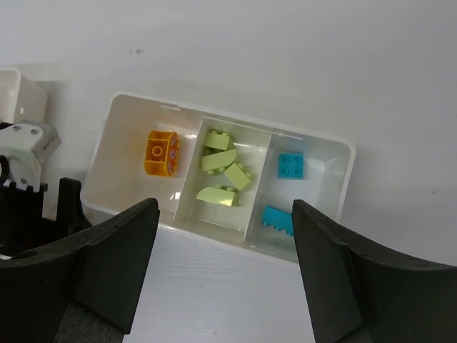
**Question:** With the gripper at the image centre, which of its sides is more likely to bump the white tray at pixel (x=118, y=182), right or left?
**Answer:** left

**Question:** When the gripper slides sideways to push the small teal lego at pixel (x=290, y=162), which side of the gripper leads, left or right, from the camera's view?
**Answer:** right

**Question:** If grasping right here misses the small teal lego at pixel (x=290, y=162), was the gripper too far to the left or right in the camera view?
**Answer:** left

